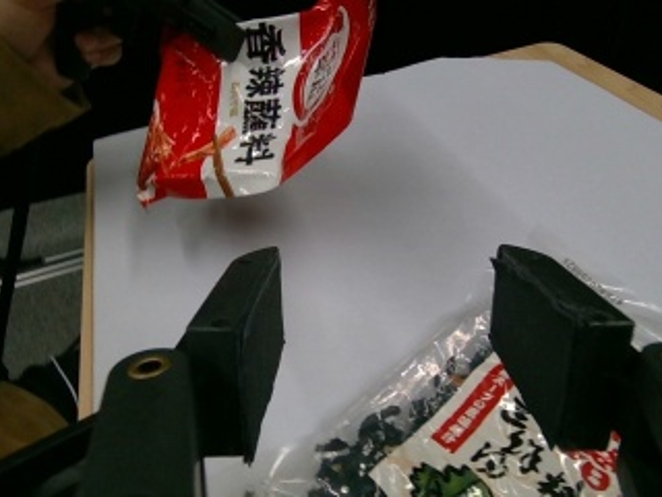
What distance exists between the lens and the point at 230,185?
0.936 ft

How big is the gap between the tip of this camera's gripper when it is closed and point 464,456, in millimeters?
129

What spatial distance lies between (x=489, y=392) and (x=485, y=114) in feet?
1.015

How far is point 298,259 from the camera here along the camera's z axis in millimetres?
321

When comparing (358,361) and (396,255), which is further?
(396,255)

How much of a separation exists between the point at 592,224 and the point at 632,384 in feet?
0.973

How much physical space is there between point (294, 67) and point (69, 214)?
142.5 centimetres

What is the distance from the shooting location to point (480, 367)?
0.753 ft

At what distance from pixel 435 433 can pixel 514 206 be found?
0.203 m

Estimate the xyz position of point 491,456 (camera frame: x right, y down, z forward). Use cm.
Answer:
(7.1, 9.2, 19.4)

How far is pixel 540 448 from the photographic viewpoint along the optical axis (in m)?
0.195

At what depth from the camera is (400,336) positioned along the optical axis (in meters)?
0.270

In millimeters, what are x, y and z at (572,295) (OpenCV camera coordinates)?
(42, 8, 75)

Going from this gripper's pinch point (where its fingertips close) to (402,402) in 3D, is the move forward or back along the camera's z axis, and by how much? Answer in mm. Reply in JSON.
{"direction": "forward", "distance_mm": 113}

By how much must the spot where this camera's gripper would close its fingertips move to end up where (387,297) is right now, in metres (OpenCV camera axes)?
(0.023, 0.025, 0.180)

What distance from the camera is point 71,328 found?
1.142 m

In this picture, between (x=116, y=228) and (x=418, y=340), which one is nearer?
(x=418, y=340)

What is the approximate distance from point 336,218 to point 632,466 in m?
0.294

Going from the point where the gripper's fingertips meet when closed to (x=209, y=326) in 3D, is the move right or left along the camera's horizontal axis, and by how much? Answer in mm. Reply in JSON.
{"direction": "left", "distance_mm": 32}

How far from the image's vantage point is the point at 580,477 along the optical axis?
185mm

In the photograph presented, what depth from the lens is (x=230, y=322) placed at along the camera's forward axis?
0.232ft

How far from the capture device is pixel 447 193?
0.358 m

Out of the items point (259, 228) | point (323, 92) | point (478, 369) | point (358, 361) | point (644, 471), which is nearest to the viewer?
point (644, 471)

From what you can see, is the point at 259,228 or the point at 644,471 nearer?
the point at 644,471

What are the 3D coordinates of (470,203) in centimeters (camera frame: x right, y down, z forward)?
(11.0, -3.5, 34.8)

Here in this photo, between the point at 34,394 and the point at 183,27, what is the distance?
0.305 m

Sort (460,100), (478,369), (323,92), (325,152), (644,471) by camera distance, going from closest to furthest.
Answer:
(644,471) < (478,369) < (323,92) < (325,152) < (460,100)
